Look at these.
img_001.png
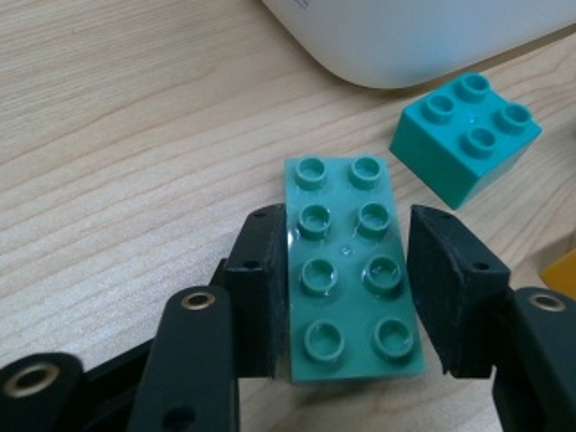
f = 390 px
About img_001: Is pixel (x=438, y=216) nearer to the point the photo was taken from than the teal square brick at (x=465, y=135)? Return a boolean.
True
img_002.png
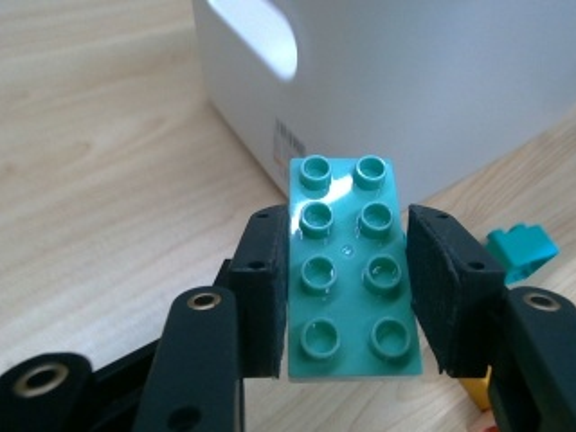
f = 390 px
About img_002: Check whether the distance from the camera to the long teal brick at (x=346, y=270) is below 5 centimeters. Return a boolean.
False
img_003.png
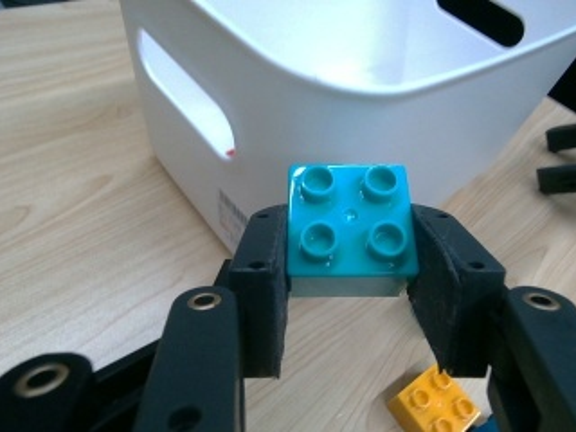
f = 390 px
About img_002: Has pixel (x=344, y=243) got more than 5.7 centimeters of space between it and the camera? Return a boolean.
True
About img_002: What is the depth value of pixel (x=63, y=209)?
22.1 centimeters.
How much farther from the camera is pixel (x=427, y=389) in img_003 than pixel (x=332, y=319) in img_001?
10.6 centimeters.
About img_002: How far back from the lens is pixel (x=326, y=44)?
13.3 centimeters.
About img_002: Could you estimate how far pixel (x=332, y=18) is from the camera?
12.5 centimeters.
